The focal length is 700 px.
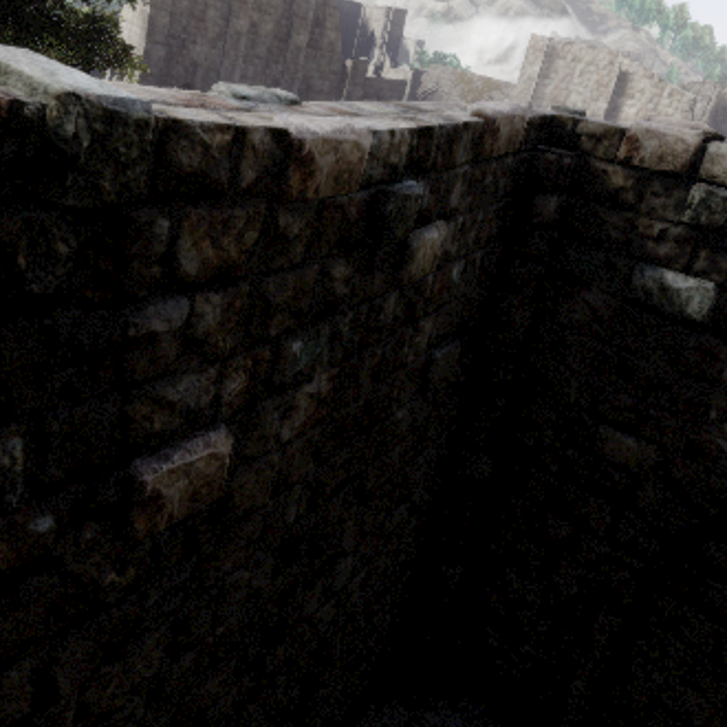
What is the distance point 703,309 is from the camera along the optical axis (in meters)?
6.40

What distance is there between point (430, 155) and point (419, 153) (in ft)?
0.60

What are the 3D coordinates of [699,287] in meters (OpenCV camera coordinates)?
(2.99, -0.71, 6.37)

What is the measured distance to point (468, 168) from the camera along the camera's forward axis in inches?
202

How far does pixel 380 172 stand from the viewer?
13.0 ft

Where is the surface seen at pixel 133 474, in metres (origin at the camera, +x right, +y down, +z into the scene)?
(-1.03, 0.47, 3.24)

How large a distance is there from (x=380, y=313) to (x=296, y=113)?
5.68 ft

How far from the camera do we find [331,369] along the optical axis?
457cm

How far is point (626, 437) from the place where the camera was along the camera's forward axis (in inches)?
283

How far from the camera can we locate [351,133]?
3.36 metres

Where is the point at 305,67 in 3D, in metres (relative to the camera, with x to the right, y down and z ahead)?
(-3.98, -20.19, 45.13)

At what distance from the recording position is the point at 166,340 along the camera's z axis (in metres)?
3.05

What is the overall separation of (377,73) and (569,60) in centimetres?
1515

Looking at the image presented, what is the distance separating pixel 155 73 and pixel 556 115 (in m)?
40.2

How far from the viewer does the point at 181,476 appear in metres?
3.47

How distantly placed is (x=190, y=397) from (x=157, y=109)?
4.58 feet

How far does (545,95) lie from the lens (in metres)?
46.1
